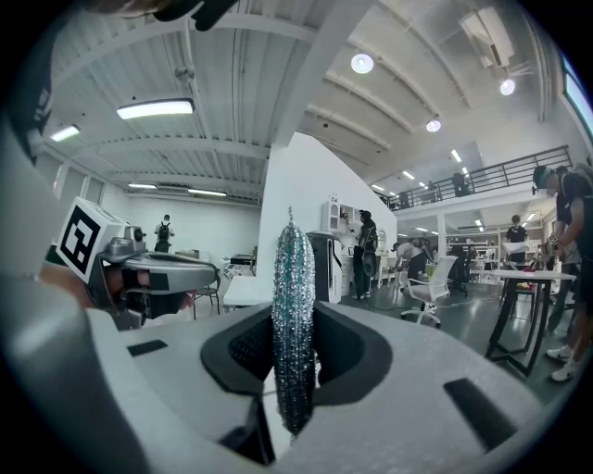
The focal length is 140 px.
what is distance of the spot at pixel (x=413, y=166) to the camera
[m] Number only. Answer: 4.190
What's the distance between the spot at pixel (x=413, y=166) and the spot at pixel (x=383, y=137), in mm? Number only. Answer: 1851
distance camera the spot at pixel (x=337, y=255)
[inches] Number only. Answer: 66.7
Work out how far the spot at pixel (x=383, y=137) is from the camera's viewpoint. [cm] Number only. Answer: 480.7
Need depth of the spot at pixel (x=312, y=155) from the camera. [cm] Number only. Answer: 303.8
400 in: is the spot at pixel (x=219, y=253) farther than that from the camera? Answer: No.
